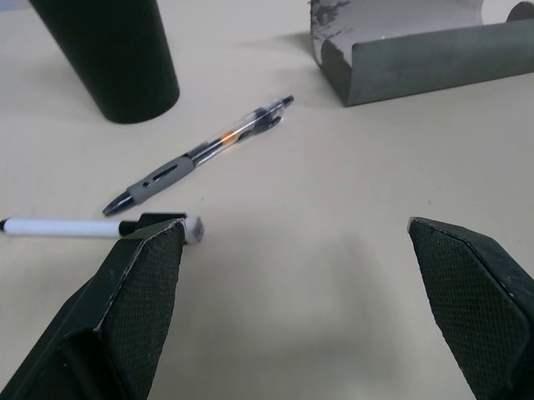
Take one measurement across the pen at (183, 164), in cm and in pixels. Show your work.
True size: about 15.2 cm
Opposite edges: (102, 211), (292, 102)
Size in pixels = sqrt((292 - 102)^2 + (211 - 102)^2) = 219 px
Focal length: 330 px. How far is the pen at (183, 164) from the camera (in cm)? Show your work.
Depth = focal length * true size / size in pixels = 330 * 15.2 / 219 = 22.9 cm
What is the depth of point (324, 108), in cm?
24.8
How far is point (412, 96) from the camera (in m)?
0.25
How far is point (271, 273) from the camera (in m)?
0.15
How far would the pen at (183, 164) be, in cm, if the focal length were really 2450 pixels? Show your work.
Depth = focal length * true size / size in pixels = 2450 * 15.2 / 219 = 170.0 cm
